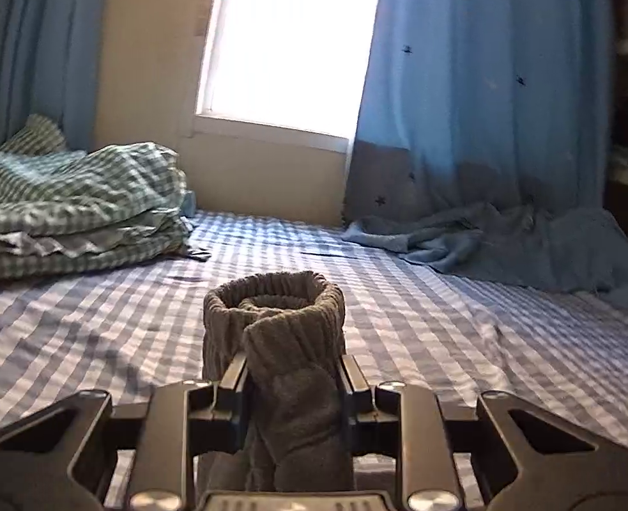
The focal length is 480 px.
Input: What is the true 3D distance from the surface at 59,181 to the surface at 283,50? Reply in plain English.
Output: Around 89.6 cm, point to point.
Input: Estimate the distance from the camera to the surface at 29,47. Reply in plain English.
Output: About 108.6 cm from the camera.
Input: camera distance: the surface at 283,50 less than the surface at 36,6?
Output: no
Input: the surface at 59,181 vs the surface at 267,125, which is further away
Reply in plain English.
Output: the surface at 267,125
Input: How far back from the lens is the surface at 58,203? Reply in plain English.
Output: Its depth is about 70.5 cm.
